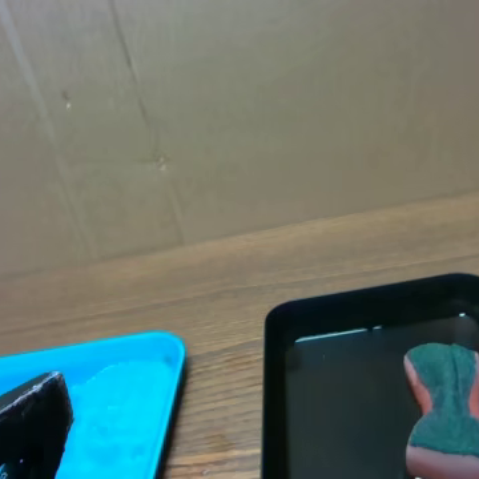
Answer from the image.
The sponge: does the gripper go up or down in its camera picture to point straight at it? -> down
How far do I need to slide sideways to line up with the sponge? A rough figure will do. -> 95 mm right
Estimate the distance from the fingertips to the black tray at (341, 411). A rough figure will do. -> 235 mm
